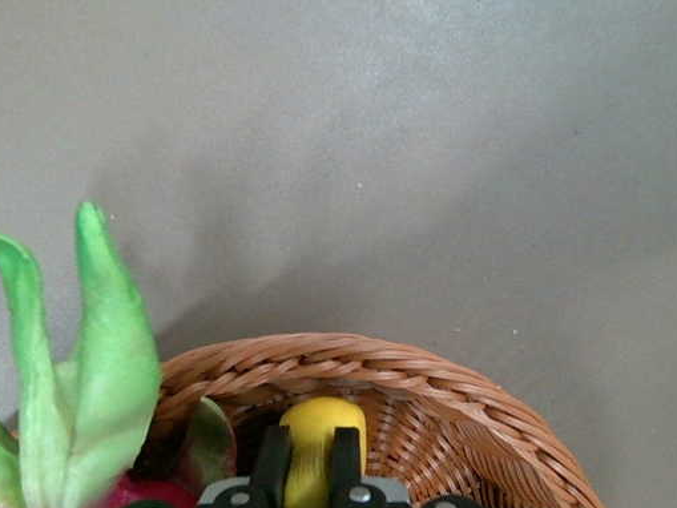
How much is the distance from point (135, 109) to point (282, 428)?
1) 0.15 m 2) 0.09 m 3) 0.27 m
1
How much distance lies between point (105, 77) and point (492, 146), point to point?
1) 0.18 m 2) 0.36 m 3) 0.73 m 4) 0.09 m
1
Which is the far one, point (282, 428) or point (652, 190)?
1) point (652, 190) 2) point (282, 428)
1
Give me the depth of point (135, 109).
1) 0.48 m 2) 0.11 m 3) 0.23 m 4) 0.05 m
3
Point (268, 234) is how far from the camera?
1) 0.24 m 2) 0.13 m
1
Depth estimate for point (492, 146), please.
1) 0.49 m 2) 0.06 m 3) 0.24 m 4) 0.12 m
3
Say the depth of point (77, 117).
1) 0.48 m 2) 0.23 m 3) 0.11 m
2
